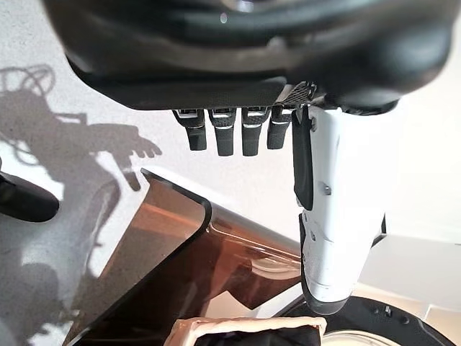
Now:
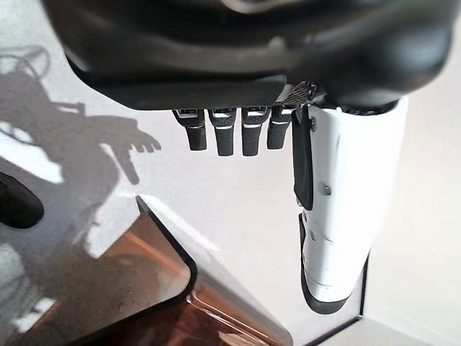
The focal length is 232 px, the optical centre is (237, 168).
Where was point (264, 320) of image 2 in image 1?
[287, 241]
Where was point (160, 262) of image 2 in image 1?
[183, 224]
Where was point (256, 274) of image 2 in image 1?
[276, 216]
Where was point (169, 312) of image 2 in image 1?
[195, 247]
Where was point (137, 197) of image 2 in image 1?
[142, 169]
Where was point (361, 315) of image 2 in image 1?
[384, 233]
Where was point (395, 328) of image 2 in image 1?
[418, 235]
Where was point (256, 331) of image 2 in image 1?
[282, 251]
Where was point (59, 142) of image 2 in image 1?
[48, 133]
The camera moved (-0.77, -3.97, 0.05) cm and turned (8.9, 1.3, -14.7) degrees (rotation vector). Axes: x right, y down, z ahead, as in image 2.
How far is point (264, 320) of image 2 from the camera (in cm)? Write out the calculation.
Match in image 1: (287, 241)
Lens distortion: small
Without the rotation = (287, 241) rotated by (-8.9, -1.3, 14.7) degrees = (259, 293)
Disparity in y = 293 - 320 = -27 px
Pixels from centre = 293 - 168 = 125 px
Depth = (focal length × move down - pixels from centre × move ahead) / disparity = (232 × (-3.97) - 125 × 0.05) / (-27) = (-921.04 - 6.25) / (-27) = -927.29 / (-27) = 34.3 cm
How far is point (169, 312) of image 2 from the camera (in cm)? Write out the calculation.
Match in image 1: (195, 247)
Lens distortion: small
Without the rotation = (195, 247) rotated by (-8.9, -1.3, 14.7) degrees = (162, 275)
Disparity in y = 275 - 312 = -37 px
Pixels from centre = 275 - 168 = 107 px
Depth = (focal length × move down - pixels from centre × move ahead) / disparity = (232 × (-3.97) - 107 × 0.05) / (-37) = (-921.04 - 5.35) / (-37) = -926.39 / (-37) = 25.0 cm
